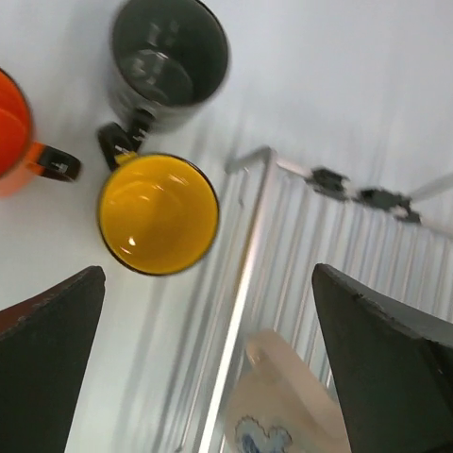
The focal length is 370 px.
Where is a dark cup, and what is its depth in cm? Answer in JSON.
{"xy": [169, 47], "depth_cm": 32.4}
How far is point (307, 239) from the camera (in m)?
0.40
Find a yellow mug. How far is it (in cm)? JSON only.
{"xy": [159, 205], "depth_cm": 33.6}
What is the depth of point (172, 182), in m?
0.31
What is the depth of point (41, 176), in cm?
31.1
